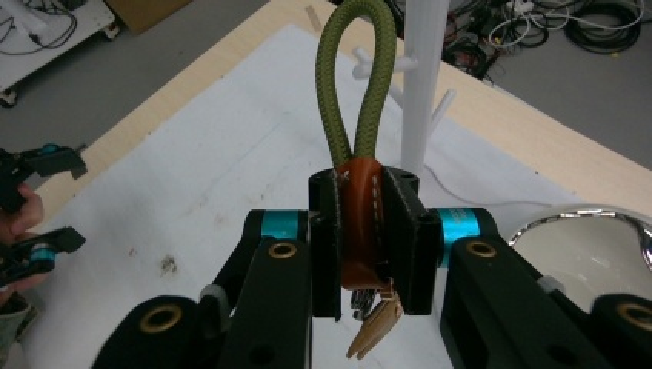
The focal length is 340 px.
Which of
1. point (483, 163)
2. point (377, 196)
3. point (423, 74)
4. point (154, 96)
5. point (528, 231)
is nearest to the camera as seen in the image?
point (377, 196)

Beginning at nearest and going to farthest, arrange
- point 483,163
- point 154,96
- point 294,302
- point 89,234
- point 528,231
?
point 294,302
point 528,231
point 483,163
point 89,234
point 154,96

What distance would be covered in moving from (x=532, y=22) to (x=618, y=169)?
44.81 inches

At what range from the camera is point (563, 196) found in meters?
0.320

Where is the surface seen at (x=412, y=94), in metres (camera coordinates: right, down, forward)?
(0.052, -0.054, 0.201)

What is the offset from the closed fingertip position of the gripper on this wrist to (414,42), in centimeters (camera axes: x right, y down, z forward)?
(3.7, -7.9, 5.9)

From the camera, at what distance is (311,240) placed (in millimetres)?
78

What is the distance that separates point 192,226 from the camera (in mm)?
381

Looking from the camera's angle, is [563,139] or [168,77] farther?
[168,77]

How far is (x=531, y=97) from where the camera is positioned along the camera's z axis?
43.56 inches

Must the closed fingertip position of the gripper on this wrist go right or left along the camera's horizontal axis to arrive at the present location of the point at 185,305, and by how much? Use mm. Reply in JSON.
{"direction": "left", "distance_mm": 33}

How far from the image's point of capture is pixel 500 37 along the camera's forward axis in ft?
4.004

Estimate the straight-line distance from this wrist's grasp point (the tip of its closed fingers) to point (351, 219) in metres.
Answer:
0.016

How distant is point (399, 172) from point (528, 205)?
269 millimetres

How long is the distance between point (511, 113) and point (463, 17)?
1128mm

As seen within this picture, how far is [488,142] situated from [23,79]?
6.924ft

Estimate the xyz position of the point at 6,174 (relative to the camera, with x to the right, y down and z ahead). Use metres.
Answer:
(-0.283, -0.008, 0.294)

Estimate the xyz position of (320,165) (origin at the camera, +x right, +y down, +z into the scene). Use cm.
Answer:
(-0.6, -2.1, 38.5)

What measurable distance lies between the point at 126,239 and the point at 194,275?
10.5cm

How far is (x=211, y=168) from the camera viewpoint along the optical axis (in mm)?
411

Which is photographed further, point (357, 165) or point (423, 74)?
point (423, 74)

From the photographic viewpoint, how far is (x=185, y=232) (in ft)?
1.245

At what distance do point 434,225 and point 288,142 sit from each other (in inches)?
13.57

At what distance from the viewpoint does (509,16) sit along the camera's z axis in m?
1.233

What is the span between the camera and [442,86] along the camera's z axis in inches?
16.54

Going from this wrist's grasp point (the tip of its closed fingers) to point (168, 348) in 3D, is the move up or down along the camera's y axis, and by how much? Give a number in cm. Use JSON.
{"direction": "down", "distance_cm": 1.8}

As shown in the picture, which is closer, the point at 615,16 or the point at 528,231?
the point at 528,231
